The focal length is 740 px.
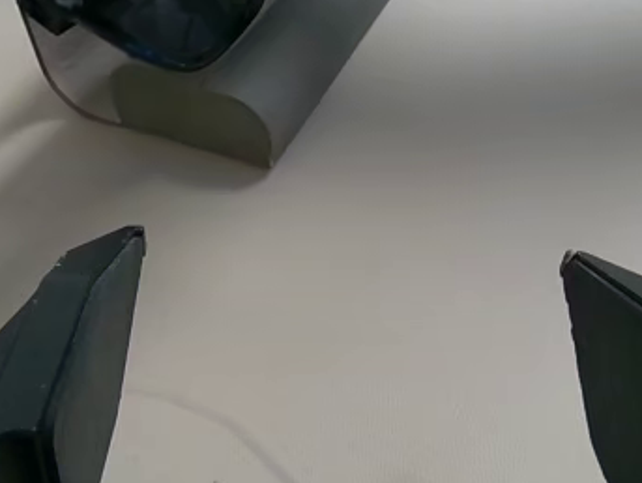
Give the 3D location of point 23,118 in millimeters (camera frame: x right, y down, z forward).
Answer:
(-104, -43, 249)

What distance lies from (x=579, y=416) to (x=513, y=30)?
147mm

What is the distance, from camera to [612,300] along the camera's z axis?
10.7 centimetres

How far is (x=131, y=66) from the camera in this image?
0.217m

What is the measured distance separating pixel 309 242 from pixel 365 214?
19 mm

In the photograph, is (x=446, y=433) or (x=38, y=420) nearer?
(x=38, y=420)

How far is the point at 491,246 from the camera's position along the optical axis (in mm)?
201

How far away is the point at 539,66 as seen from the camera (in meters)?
0.248

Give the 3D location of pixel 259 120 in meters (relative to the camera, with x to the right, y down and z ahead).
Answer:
(-0.018, -0.035, 0.208)

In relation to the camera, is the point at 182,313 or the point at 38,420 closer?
the point at 38,420

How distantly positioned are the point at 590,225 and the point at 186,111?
121 mm

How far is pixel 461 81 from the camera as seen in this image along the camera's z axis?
246 mm

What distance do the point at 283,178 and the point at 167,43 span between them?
52 millimetres

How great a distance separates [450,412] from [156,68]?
4.94 inches

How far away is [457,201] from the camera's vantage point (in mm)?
212

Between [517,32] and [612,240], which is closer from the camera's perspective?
[612,240]

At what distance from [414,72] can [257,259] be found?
0.303 feet

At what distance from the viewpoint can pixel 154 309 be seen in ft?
0.640

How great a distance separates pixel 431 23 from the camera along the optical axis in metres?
0.267

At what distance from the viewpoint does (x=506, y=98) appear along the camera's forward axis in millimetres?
239

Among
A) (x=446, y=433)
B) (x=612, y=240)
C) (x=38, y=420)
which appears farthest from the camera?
(x=612, y=240)

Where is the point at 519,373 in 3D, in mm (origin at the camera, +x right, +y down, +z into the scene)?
(47, 31, 176)

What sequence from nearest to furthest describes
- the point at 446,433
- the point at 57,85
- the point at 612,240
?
the point at 446,433 → the point at 612,240 → the point at 57,85
